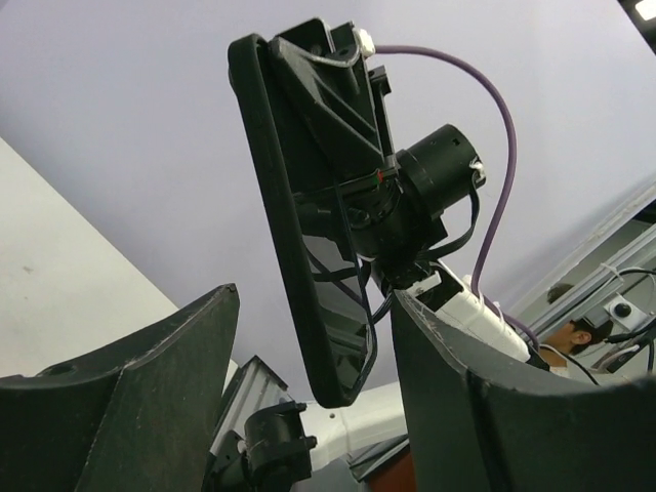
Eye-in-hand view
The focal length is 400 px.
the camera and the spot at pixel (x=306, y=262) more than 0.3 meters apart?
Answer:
No.
